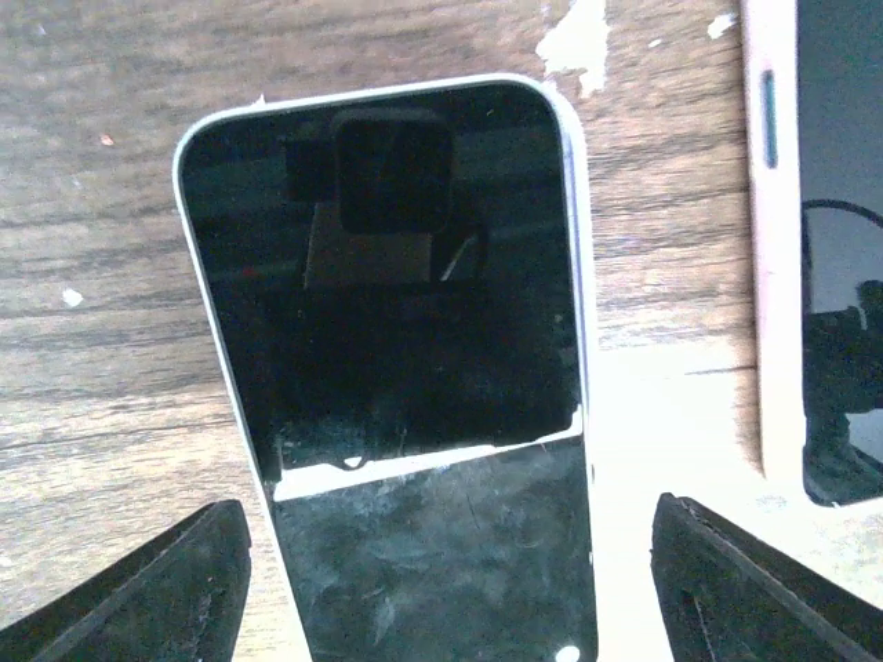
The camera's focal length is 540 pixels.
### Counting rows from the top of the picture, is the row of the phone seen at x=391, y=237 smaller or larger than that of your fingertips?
The row number is smaller for the phone seen at x=391, y=237.

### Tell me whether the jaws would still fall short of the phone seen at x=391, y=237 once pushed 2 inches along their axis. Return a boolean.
False

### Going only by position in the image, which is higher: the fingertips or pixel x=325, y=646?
In the image, the fingertips appear higher than pixel x=325, y=646.

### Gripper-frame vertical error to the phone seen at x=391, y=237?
The up/down offset of the phone seen at x=391, y=237 from the tool axis, in the gripper's frame, is 1.8 inches up.

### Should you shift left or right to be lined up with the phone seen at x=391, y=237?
With respect to the fingers, the phone seen at x=391, y=237 is located on the left.

